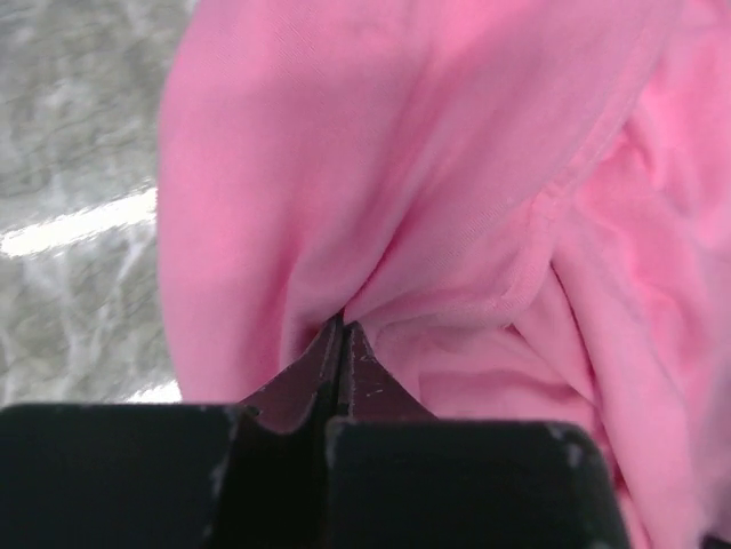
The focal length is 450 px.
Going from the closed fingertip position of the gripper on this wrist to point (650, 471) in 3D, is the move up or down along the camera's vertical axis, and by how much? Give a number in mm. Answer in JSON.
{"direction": "down", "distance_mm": 65}

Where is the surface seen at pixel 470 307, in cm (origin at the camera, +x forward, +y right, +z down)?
(15.6, 3.7, 1.0)

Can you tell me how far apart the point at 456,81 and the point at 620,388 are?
0.445ft

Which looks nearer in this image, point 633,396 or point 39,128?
point 39,128

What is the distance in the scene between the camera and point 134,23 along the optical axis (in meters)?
0.14

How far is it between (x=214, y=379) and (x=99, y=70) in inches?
4.18

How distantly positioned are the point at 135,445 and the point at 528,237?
15.0 centimetres

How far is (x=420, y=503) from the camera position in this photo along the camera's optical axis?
0.03 meters

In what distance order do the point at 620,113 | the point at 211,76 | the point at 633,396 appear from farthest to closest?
the point at 633,396, the point at 620,113, the point at 211,76

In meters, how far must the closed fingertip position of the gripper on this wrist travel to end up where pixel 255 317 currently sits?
0.03

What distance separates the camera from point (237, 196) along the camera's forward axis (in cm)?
14.2

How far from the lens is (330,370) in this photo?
0.10 m

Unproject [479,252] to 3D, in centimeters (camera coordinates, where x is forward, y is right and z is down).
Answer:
(15.4, 4.0, -0.9)

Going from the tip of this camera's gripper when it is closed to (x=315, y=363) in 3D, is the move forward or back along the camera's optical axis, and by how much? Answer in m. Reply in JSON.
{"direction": "back", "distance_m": 0.046}

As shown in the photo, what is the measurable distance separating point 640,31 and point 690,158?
5.5 cm

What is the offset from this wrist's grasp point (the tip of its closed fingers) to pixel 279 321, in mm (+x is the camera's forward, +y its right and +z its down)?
(3, -23, -3)

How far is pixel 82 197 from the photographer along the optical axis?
0.15 m

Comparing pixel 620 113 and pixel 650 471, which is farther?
pixel 650 471

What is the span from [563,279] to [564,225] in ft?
0.07

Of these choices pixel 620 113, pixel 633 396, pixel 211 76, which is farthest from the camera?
pixel 633 396

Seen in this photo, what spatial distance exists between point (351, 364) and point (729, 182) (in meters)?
0.18

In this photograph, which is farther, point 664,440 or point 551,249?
point 664,440

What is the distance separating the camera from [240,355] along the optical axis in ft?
0.49

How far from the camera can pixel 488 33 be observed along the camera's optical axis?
0.15 metres

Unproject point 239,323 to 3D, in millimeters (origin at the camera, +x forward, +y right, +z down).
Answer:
(147, -41, 15)

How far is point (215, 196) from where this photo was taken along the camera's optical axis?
0.14 meters

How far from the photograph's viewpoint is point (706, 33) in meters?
0.17
